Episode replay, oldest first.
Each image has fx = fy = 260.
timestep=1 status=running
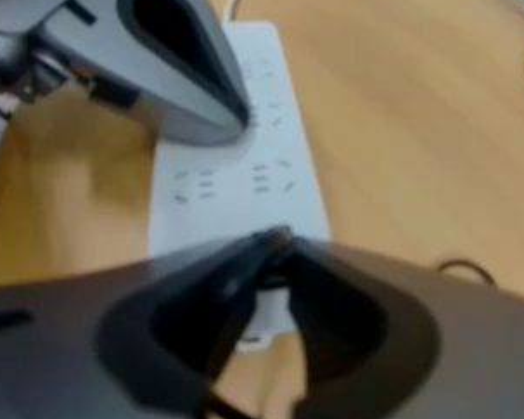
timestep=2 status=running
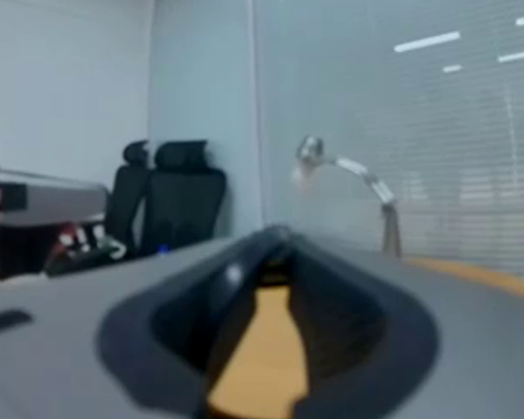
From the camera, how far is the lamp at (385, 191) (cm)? 43.6 cm.
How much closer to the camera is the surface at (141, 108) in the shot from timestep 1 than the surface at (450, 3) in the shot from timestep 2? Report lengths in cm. 37.4 cm.
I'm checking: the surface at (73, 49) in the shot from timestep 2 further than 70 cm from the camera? Yes.
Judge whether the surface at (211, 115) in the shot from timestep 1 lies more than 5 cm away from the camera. Yes.
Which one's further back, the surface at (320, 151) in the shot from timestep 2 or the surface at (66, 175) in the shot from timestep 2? The surface at (66, 175) in the shot from timestep 2.
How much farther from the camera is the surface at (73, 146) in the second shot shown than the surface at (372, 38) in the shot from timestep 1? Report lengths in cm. 136.5 cm.
